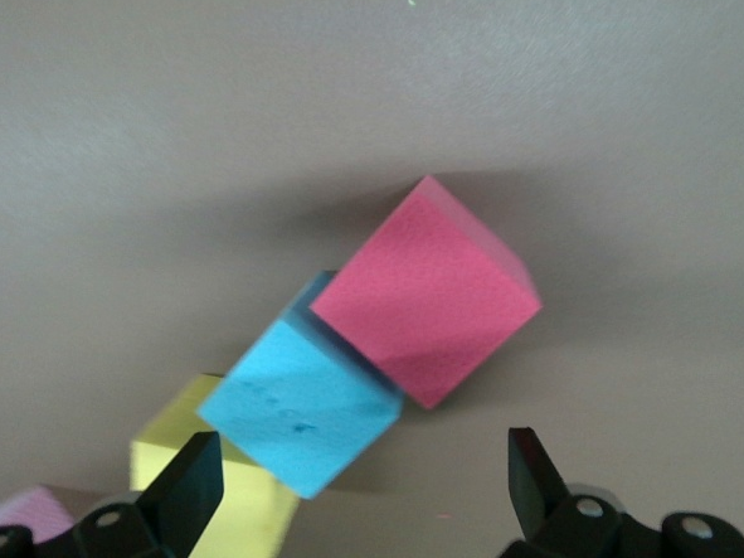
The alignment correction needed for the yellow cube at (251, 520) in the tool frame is fifty-three millimetres left and fifty-nine millimetres down.
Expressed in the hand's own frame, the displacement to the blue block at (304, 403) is twenty-five millimetres left, zero millimetres up and twenty-five millimetres forward.
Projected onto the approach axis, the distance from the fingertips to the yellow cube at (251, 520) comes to thirty-nine millimetres.
